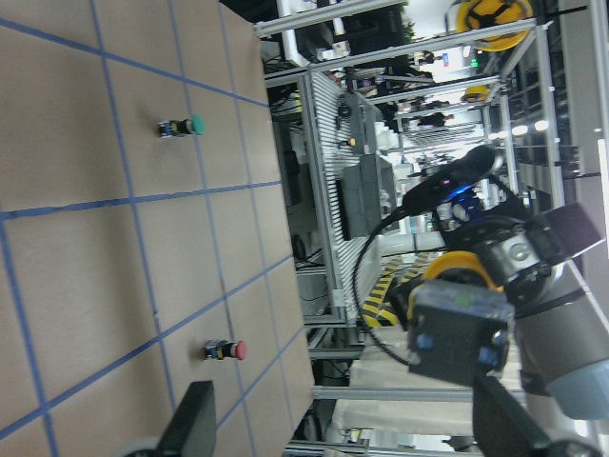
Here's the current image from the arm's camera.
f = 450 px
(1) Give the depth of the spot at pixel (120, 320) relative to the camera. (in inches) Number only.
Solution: 26.4
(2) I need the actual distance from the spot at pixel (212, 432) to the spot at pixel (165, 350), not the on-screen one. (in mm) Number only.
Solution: 678
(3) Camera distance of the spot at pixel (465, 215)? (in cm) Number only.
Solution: 33.2
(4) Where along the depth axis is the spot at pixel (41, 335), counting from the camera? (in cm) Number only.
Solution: 54.5
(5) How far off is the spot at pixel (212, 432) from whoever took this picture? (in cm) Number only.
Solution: 13.4
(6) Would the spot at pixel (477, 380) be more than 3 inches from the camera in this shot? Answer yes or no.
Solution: yes
